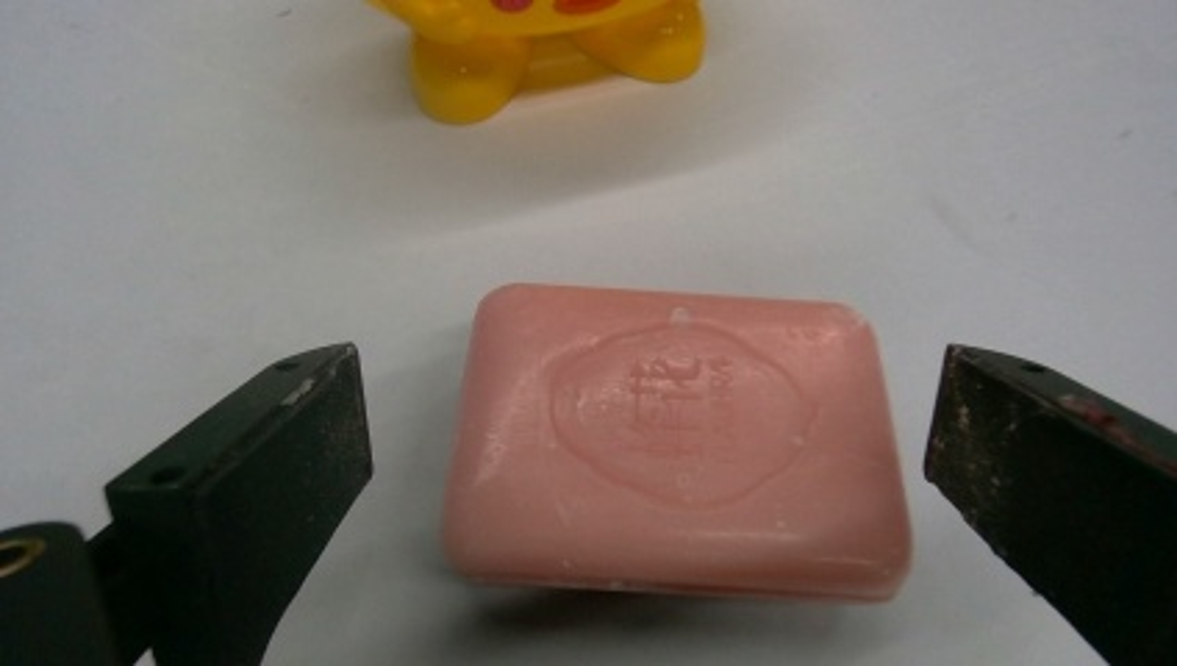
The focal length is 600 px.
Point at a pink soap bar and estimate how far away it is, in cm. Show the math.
Position in the image: (675, 464)
Edge pixels: (458, 430), (894, 456)
Size in the image = sqrt((894 - 458)^2 + (456 - 430)^2) = 437 px
Real size: about 7.2 cm
Distance from the camera = focal length * real size / size in the image = 600 * 7.2 / 437 = 9.9 cm
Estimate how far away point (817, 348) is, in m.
0.11
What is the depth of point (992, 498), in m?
0.08
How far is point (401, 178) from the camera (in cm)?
15.9
